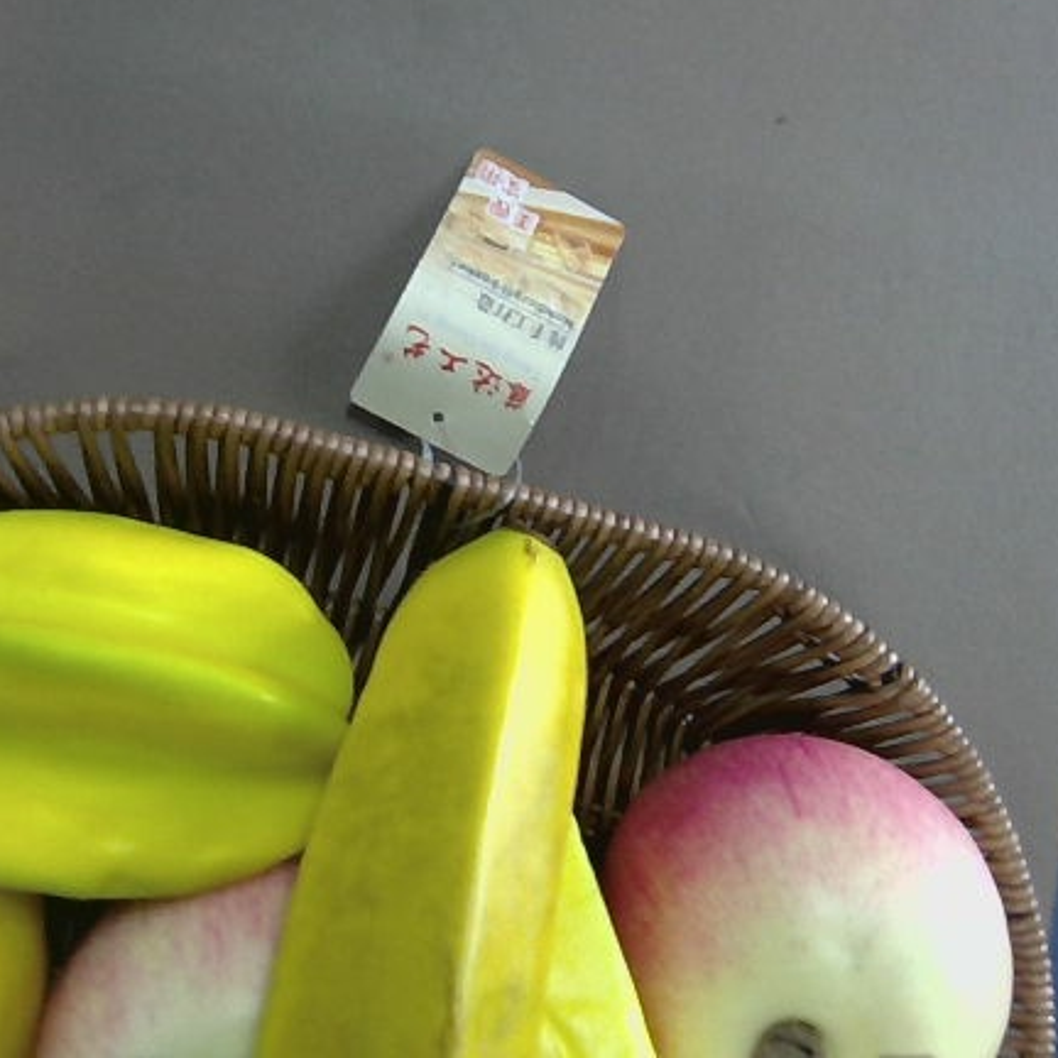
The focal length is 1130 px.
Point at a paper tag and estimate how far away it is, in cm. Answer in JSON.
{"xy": [471, 353], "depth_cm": 26.8}
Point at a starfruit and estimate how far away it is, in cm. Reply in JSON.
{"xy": [79, 704], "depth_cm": 19.7}
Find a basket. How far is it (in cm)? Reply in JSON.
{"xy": [711, 647], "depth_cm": 25.9}
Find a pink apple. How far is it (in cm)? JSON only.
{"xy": [797, 892], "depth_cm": 20.1}
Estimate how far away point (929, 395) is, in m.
0.293
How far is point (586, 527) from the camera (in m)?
0.234
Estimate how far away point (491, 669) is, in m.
0.192
